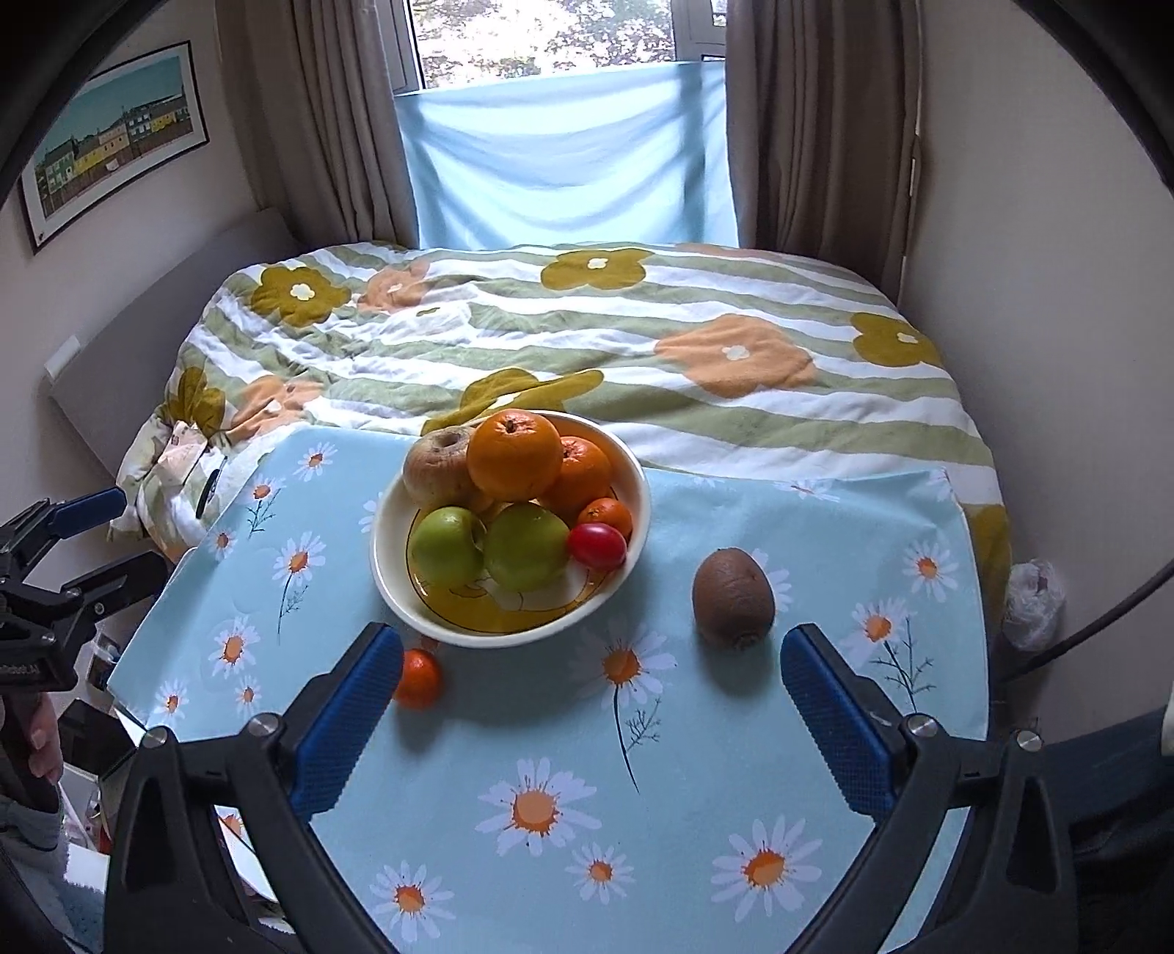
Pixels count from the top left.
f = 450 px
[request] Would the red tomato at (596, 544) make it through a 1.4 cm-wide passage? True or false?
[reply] False.
